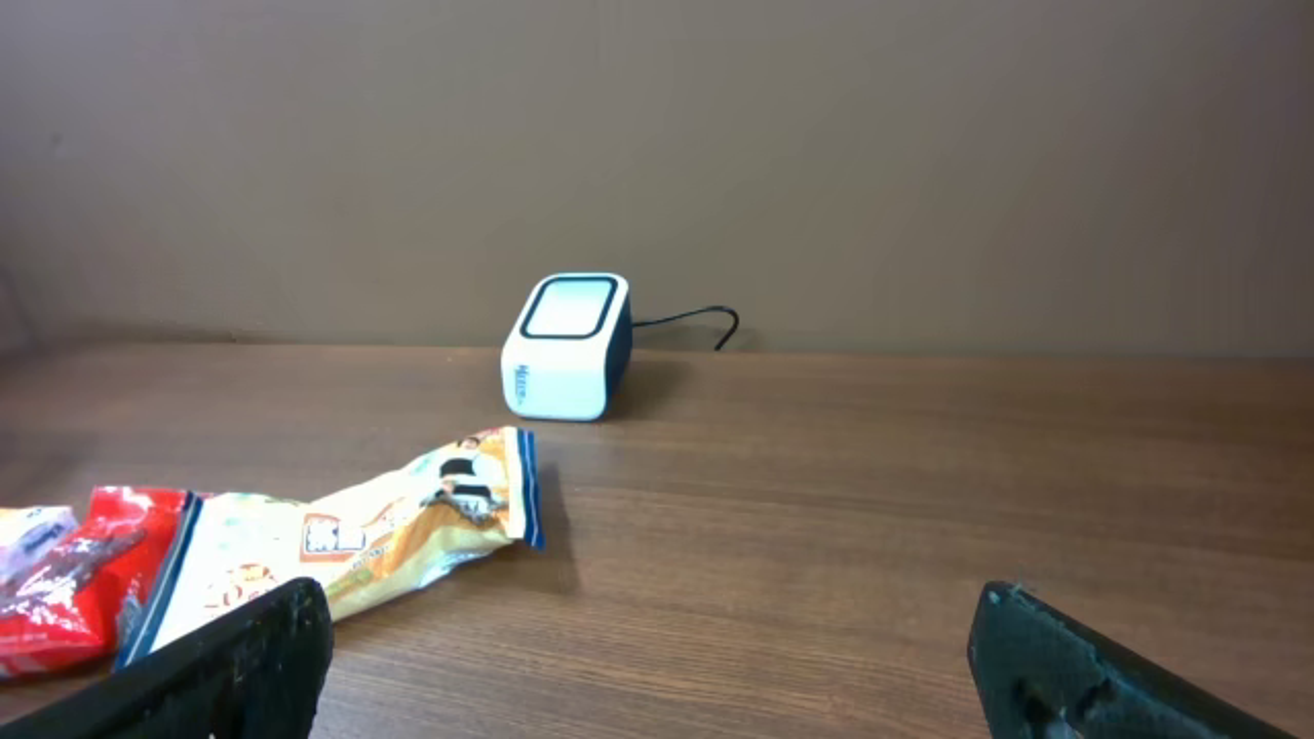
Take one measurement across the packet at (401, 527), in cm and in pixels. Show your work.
Physical size ≈ 20.4 cm
Edges: (161, 585), (537, 495)
Size in pixels = √((537 - 161)² + (585 - 495)²) = 387 px
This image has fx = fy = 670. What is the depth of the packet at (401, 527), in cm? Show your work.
Depth = focal length · physical size / size in pixels = 670 · 20.4 / 387 = 35.3 cm
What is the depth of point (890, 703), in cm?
28.4
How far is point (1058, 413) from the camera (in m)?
0.48
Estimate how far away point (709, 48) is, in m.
0.54
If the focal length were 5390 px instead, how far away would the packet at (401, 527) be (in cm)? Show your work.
Depth = focal length · physical size / size in pixels = 5390 · 20.4 / 387 = 284.1 cm
